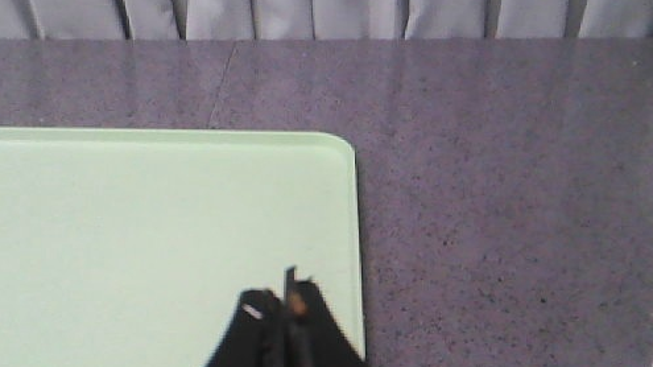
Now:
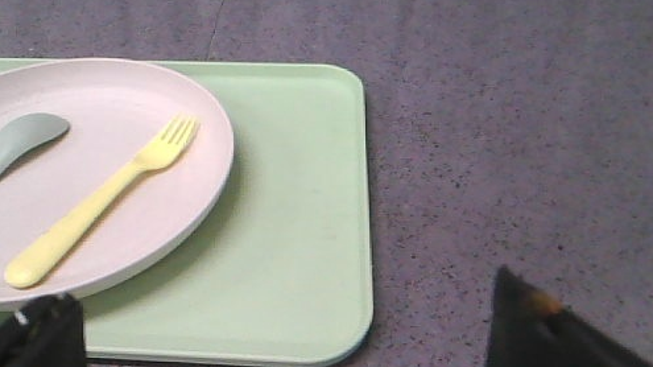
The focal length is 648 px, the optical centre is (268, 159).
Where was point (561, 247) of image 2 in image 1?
[544, 300]
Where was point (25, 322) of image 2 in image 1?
on the gripper
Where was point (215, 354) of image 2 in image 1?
out of view
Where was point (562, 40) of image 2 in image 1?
[541, 112]
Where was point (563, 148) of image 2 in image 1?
[544, 209]
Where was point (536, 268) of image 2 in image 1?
[520, 320]
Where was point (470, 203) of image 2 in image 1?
[457, 260]
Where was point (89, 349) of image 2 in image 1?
out of view
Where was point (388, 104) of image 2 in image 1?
[378, 169]
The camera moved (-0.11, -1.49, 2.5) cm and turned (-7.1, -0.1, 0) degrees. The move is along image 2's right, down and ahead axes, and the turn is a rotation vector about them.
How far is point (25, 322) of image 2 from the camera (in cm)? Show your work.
Match in image 1: it moves with the camera, so can't triangulate
Depth: about 10.0 cm
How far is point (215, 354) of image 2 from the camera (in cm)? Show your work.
Match in image 1: out of view, so can't triangulate
Depth: about 31.2 cm
